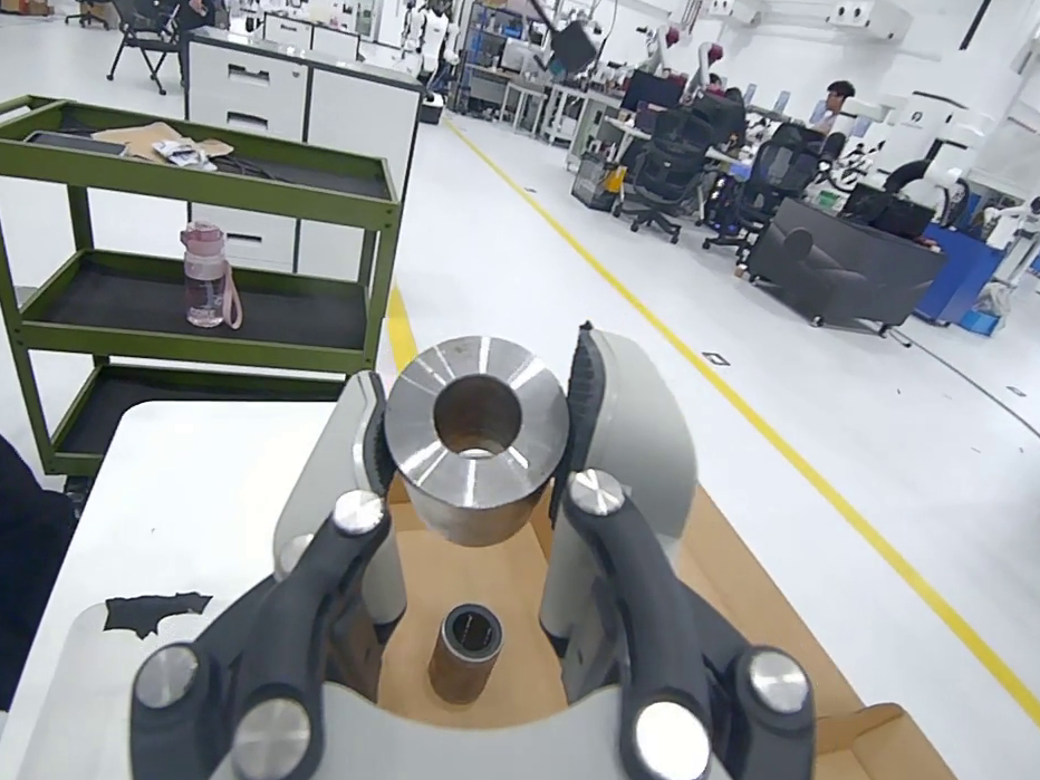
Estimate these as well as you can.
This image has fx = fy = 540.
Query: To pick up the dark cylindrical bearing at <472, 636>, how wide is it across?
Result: 4.7 cm, roughly.
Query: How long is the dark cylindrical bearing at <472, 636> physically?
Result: About 8.3 cm, I think.
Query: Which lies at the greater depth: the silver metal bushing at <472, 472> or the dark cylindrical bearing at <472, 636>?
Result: the dark cylindrical bearing
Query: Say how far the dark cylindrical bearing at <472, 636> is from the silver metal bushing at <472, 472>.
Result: Close to 38.9 cm.
